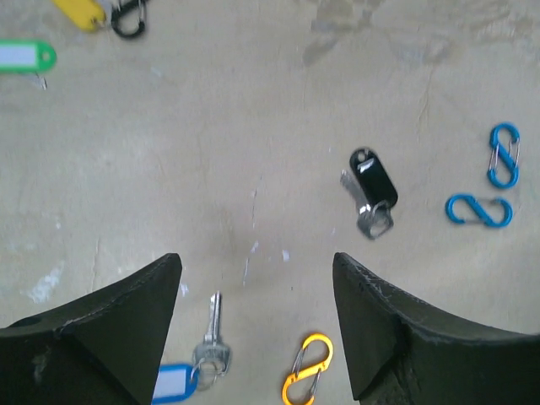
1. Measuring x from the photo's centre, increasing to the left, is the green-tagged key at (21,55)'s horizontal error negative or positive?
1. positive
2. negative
1
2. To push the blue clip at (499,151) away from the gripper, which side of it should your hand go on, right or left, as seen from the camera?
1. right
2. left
2
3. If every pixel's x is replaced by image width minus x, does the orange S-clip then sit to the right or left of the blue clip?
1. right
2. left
1
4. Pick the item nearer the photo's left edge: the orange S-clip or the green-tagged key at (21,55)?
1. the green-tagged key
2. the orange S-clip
1
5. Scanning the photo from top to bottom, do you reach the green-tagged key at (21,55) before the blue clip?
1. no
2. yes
2
